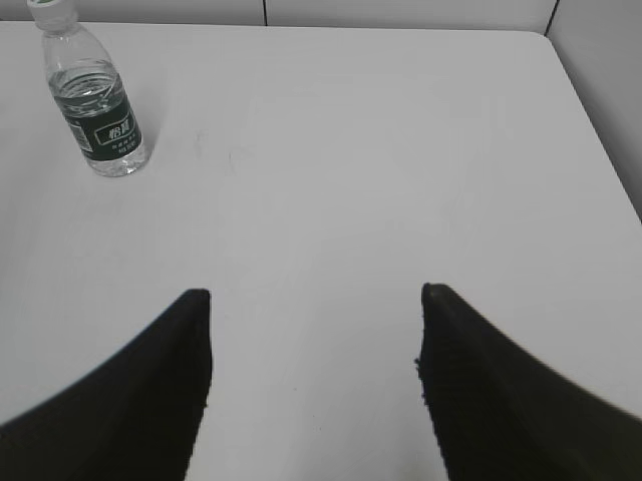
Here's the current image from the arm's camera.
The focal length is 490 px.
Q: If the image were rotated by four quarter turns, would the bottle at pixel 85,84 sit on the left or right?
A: left
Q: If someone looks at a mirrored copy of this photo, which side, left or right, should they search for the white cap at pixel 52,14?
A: right
